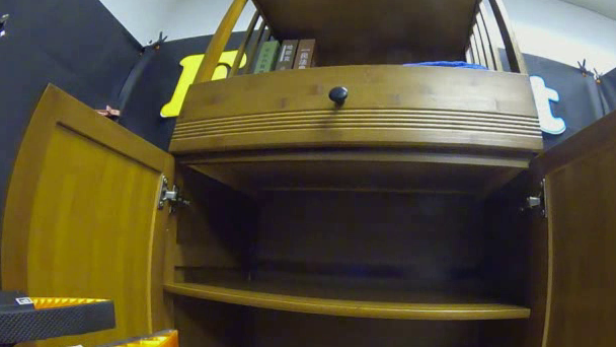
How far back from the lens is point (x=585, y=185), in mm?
246

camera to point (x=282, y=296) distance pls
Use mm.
437

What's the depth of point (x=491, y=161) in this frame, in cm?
38.2

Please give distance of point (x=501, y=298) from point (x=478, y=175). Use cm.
23.3

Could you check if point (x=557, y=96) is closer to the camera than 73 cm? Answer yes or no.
no

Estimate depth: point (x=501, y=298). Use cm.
41.4

